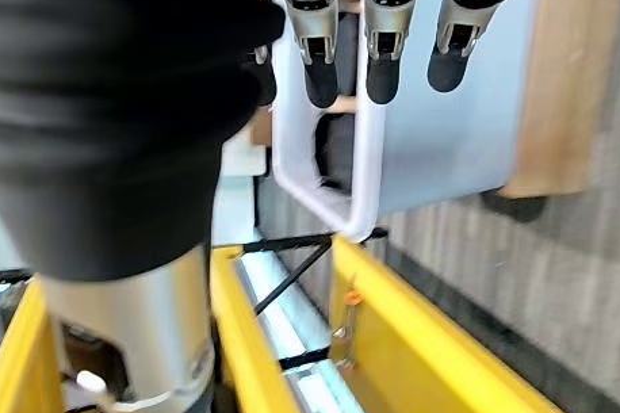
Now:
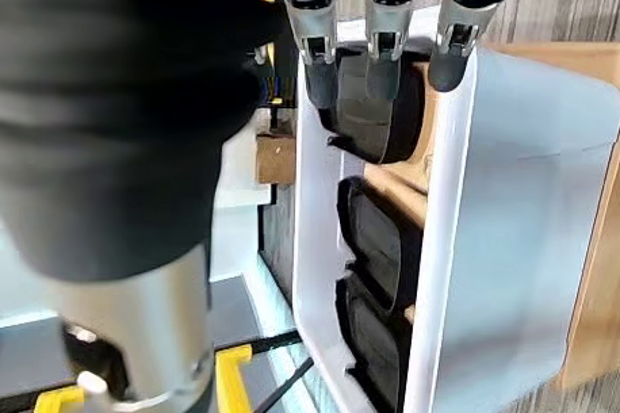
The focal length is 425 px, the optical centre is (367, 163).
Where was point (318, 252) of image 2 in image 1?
[286, 129]
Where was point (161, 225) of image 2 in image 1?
on the gripper
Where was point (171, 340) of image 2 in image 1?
on the gripper
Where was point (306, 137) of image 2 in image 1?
hidden
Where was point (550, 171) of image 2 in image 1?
out of view
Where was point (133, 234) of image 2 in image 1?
on the gripper
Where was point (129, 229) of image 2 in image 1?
on the gripper
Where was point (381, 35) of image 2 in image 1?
on the gripper
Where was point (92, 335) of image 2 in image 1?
on the gripper
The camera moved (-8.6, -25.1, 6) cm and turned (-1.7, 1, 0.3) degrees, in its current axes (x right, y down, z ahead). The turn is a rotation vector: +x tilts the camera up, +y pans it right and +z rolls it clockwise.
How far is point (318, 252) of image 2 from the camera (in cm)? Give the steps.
Same point in image 1: (286, 129)
Lens distortion: small
Corrected for the turn = (286, 129) rotated by (1.7, -1, -0.3) degrees = (278, 117)
Disparity in y = 117 − 252 = -135 px
Pixels from centre = 117 − 163 = -46 px
Depth = (focal length × move down − pixels from centre × move ahead) / disparity = (425 × (-25.1) − (-46) × 6) / (-135) = (-10667.5 − (-276)) / (-135) = -10391.5 / (-135) = 77.0 cm
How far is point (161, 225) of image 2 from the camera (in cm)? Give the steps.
Same point in image 1: it moves with the camera, so can't triangulate
Depth by eye ≈ 6.3 cm
